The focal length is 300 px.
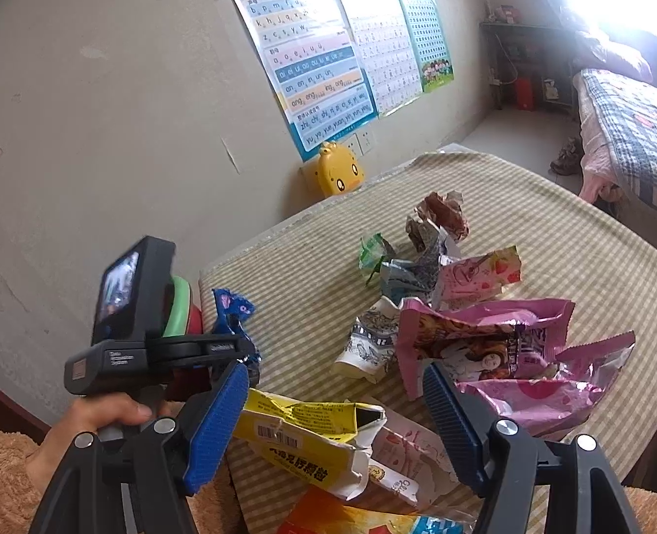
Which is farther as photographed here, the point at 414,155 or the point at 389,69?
the point at 414,155

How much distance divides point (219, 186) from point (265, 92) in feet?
0.91

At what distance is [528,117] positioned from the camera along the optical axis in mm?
1650

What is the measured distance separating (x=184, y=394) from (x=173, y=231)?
1.445 feet

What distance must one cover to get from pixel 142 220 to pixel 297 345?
0.49 metres

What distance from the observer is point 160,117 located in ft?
1.71

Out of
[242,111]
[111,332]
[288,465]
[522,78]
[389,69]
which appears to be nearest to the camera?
[111,332]

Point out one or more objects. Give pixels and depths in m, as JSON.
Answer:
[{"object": "yellow carton", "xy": [305, 431], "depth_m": 0.163}]

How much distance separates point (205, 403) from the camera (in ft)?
0.27

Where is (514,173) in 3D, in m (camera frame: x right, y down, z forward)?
(0.294, -0.155, 0.400)

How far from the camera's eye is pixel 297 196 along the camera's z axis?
2.820 feet

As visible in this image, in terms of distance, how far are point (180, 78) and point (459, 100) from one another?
1.50 meters

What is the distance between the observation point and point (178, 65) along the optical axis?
0.50 metres

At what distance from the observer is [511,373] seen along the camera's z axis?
0.17 m

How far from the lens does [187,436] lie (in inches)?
2.63

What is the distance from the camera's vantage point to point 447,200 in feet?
1.04

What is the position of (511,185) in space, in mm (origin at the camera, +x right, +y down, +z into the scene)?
(272, -127, 382)

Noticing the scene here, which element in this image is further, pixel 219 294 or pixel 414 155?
pixel 414 155
